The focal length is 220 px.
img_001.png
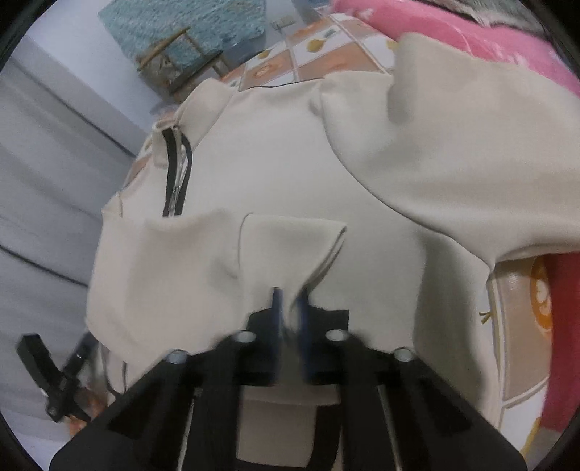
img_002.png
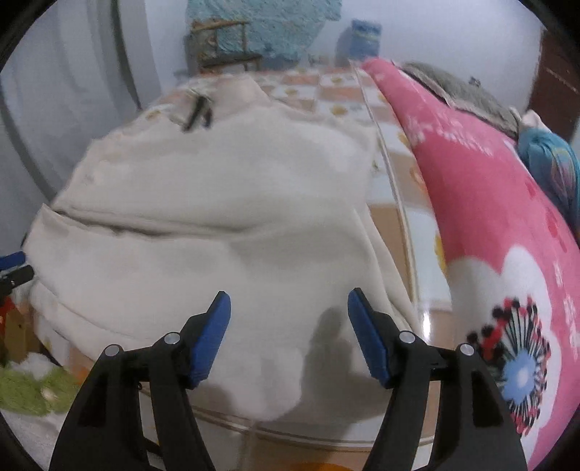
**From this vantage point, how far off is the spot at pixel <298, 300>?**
~14.4 centimetres

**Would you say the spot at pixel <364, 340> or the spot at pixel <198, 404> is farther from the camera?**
the spot at pixel <198, 404>

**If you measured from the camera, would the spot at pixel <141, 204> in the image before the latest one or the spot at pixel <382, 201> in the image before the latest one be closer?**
the spot at pixel <382, 201> in the image before the latest one

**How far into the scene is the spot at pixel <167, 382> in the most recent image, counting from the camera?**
~5.1 centimetres

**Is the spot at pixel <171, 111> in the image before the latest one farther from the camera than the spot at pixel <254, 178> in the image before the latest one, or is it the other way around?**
the spot at pixel <171, 111> in the image before the latest one

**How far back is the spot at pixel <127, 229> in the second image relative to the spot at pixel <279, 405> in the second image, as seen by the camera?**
~7.4 centimetres

